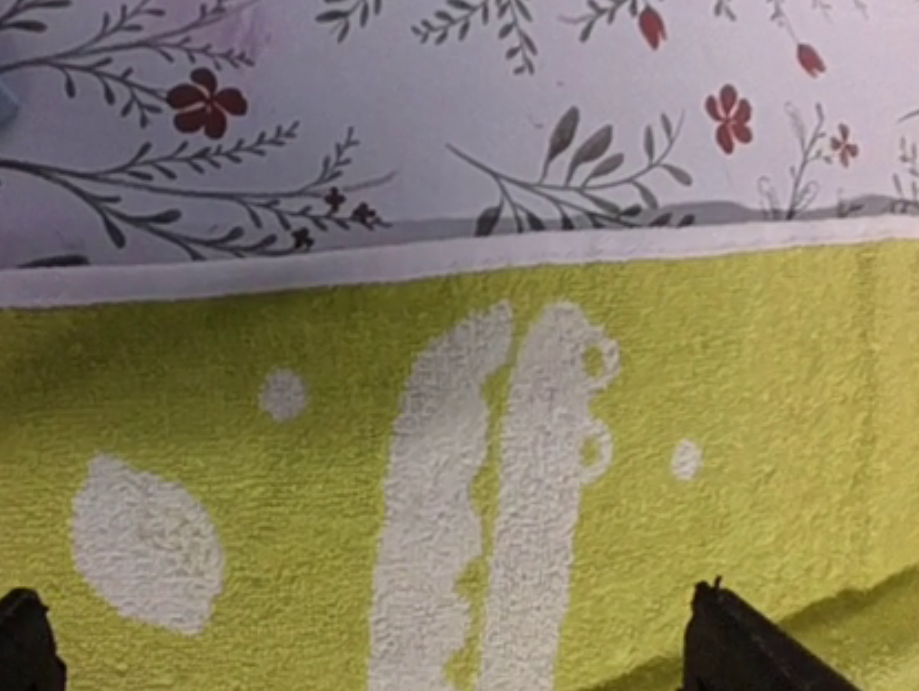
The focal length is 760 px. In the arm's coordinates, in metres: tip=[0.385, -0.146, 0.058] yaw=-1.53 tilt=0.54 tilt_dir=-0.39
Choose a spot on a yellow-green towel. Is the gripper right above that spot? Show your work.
Yellow-green towel: at (367, 523)
Spot straight below the gripper: (306, 526)
Gap right in the image ~ 0.013 m
Gap up in the image ~ -0.001 m
Image right, in the arm's axes = (cos(yaw), sin(yaw)) = (cos(-1.53), sin(-1.53)) = (0.041, -0.999)
Image up, in the arm's axes = (-sin(yaw), cos(yaw)) = (0.999, 0.041)
Move = gap right * image right + gap up * image up = 0.013 * (0.041, -0.999) + (-0.001) * (0.999, 0.041) = (0.000, -0.013) m
New position = tip + move = (0.385, -0.146) + (0.000, -0.013) = (0.385, -0.159) m
Distance to move = sqrt(0.000**2 + (-0.013)**2) = 0.013 m
Lined up (within 0.02 m)? 0.013 < 0.02, so yes
